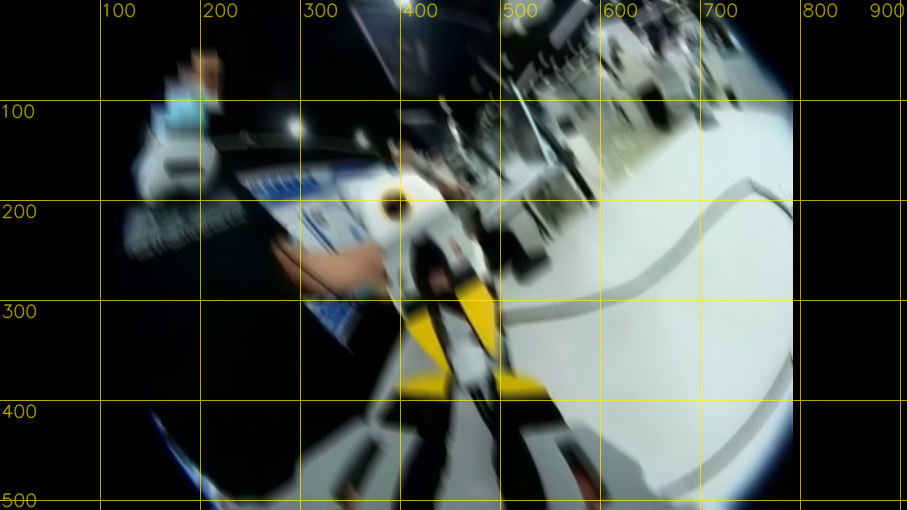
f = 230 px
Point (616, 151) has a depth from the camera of 2475 millimeters.
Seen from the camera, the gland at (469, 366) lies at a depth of 113 millimeters.
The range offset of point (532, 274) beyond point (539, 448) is 466 millimeters.
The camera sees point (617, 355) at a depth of 218 millimeters.
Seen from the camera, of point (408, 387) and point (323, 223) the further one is point (323, 223).
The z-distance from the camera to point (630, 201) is 417 millimeters.
